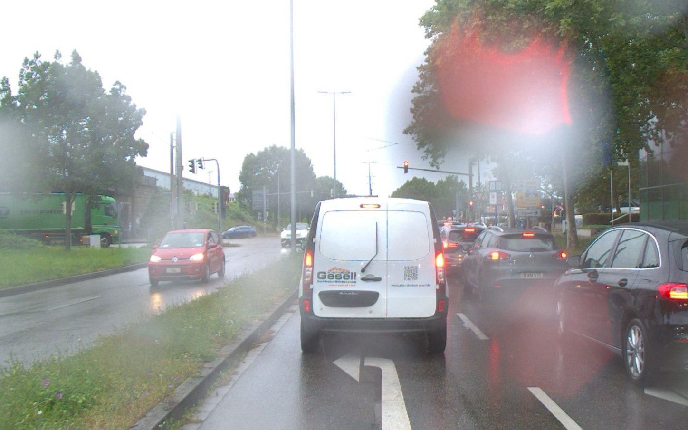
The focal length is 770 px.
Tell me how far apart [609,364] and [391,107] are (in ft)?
11.9

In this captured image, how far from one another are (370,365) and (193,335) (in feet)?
6.68

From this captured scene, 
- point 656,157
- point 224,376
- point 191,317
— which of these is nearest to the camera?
point 224,376

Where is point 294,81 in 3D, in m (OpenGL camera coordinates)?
(-1.55, 4.08, -24.72)

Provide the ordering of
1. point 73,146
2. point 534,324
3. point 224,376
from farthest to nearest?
point 73,146 > point 534,324 > point 224,376

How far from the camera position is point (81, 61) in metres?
35.4

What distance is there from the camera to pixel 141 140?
123ft

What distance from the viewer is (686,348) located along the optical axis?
6559mm

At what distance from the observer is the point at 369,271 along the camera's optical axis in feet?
28.4

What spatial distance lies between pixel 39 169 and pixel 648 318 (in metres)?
31.5

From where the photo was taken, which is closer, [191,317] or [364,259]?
[364,259]

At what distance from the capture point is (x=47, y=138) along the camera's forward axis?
3665cm

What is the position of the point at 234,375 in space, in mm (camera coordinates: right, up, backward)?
(-1096, -1544, -7809)

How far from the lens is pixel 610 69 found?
2456 centimetres

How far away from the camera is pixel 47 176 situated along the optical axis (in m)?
38.5

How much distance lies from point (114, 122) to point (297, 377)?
29211mm

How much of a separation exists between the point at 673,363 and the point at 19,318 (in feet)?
39.1

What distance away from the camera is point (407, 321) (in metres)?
8.58

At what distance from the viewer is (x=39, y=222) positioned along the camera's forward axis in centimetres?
5459

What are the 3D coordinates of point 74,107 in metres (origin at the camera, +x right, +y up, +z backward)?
(-11.95, 4.55, -34.97)

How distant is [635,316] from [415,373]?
2.36 m

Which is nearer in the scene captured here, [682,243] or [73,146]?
[682,243]
